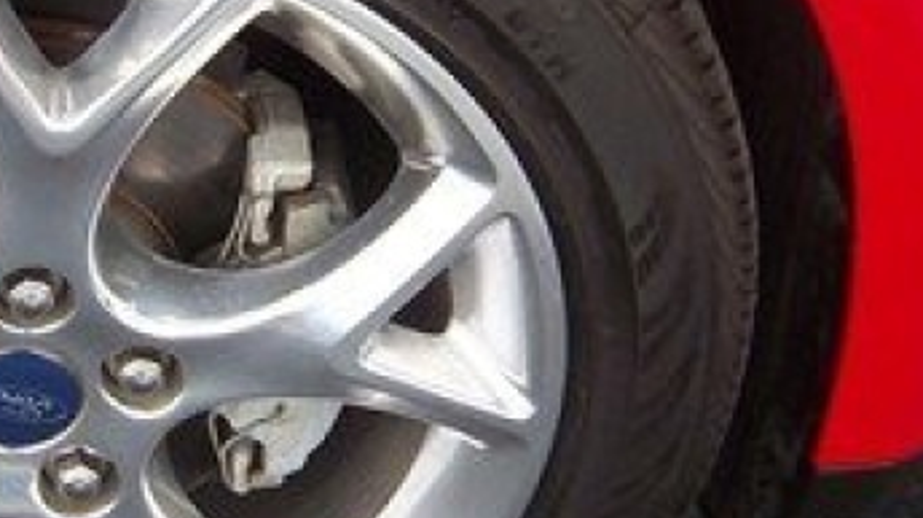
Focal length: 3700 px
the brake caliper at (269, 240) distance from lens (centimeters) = 171
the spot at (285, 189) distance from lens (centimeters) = 169
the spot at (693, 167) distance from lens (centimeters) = 160
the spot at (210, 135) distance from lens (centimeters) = 171
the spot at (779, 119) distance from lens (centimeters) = 166
